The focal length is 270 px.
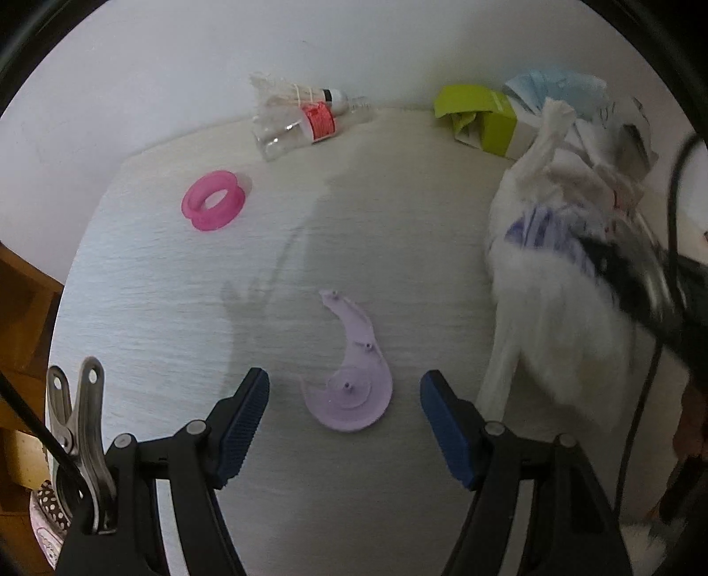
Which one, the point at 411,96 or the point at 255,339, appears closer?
the point at 255,339

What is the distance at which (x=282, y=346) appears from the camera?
0.134 meters

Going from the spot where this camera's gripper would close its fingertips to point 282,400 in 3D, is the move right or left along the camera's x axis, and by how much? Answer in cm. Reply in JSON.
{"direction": "left", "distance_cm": 2.9}

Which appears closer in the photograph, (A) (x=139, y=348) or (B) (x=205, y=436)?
(B) (x=205, y=436)

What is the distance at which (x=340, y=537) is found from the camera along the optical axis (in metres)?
0.098

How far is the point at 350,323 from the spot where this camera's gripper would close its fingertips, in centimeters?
2.6

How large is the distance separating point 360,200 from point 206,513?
0.552ft

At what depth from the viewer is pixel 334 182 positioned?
16.7 centimetres

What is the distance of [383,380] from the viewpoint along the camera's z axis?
123 mm

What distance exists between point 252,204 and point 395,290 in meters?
0.109

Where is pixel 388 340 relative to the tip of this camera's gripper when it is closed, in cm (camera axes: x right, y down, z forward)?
(2.3, -1.7, 0.1)

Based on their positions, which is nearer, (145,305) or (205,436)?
(205,436)

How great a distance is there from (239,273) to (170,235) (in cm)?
7.4

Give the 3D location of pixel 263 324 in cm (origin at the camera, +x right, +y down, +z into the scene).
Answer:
(-4.1, 1.1, 13.9)

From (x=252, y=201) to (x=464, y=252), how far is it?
13.9 centimetres

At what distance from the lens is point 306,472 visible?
11.2 cm

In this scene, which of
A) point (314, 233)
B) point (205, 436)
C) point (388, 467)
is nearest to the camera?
point (205, 436)

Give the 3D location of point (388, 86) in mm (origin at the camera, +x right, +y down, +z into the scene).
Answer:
(41, -192, 181)

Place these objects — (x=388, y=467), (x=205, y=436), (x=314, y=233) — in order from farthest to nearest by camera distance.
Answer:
1. (x=314, y=233)
2. (x=388, y=467)
3. (x=205, y=436)

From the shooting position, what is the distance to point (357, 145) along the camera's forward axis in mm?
179

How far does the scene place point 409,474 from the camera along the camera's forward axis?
109mm

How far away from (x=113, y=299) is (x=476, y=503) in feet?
0.770

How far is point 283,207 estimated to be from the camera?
16.3 centimetres

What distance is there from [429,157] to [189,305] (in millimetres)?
192

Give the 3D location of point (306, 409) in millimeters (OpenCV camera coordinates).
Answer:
(-17, 51, 123)

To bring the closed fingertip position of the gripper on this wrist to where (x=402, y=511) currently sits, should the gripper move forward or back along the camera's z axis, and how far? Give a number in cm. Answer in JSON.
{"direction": "back", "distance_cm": 2.9}

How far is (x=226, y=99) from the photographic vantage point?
0.185m
